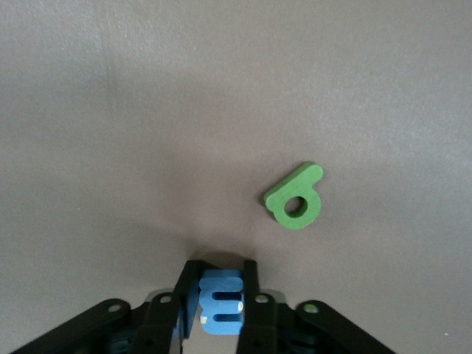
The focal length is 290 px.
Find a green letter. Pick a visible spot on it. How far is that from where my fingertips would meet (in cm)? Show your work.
Where the fingertips would meet: pixel (220, 288), depth ≈ 16.4 cm
Green letter: pixel (295, 198), depth ≈ 14.4 cm
Forward = object depth - fingertip depth = 14.4 - 16.4 = -2.0 cm
Right of the fingertips ≈ 3.9 cm
Down from the fingertips ≈ -5.3 cm
Total distance = √(forward² + right² + down²) = √((-2.0)² + 3.9² + (-5.3)²) = 6.9 cm
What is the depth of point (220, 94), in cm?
13.5
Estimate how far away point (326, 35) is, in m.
0.13
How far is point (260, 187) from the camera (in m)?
0.14
